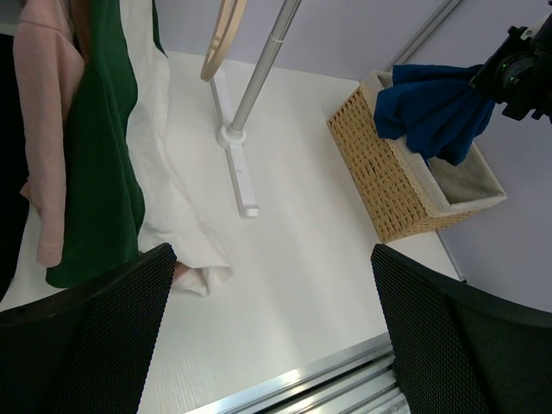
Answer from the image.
Estimate the camera's range to the pink garment at 48,62. (in cm) Return JSON. Answer: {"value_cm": 18.7}
Sideways distance, fingertips to the pink garment at 48,62, in cm? Return JSON. Use signs: + is right. Answer: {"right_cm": -12.8}
